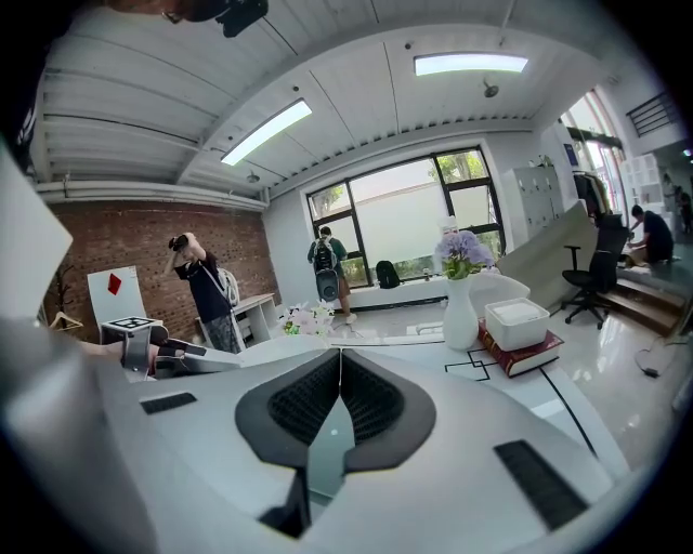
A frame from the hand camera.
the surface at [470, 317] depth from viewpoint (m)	0.362
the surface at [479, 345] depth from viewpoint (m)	0.358
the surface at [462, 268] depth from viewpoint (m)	0.341
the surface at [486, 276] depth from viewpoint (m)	0.737
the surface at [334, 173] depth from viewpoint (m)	2.796
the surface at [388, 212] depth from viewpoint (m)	2.870
